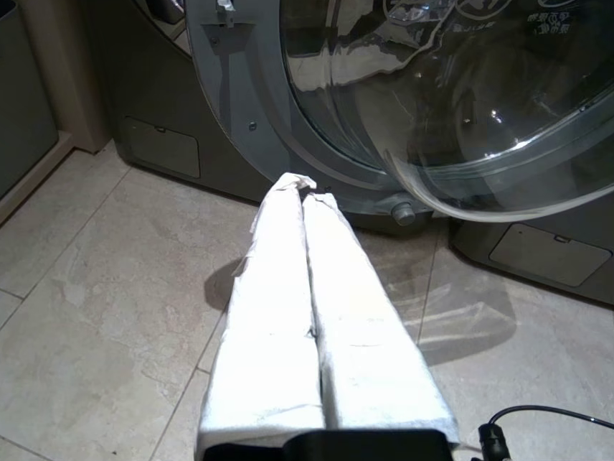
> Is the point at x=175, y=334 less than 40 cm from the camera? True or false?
false
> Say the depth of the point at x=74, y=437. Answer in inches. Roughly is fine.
It's about 26 in away.
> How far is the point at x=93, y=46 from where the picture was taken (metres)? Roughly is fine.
The depth is 0.78 m.
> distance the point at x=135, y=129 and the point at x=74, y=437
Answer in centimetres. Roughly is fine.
They're about 55 cm apart.
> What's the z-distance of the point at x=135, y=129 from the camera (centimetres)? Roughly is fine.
90 cm or so.
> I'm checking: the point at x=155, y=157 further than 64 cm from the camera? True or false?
true
